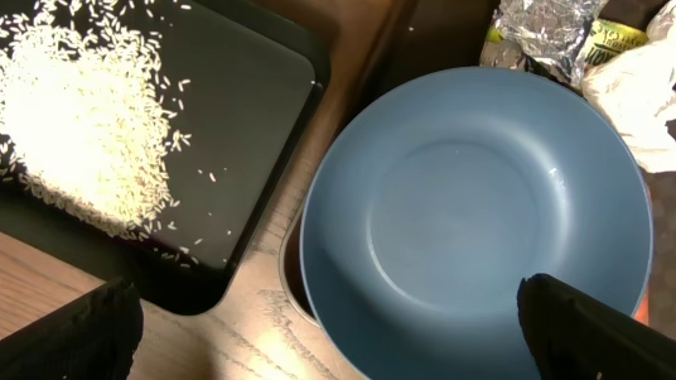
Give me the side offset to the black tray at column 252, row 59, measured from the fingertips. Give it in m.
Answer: 0.050 m left
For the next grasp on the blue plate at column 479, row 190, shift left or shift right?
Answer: right
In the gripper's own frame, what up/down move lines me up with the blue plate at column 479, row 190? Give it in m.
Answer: 0.071 m down
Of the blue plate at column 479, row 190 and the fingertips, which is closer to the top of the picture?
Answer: the blue plate at column 479, row 190
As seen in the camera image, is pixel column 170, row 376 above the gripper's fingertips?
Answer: no
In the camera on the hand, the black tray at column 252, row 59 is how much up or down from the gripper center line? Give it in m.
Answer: 0.008 m up
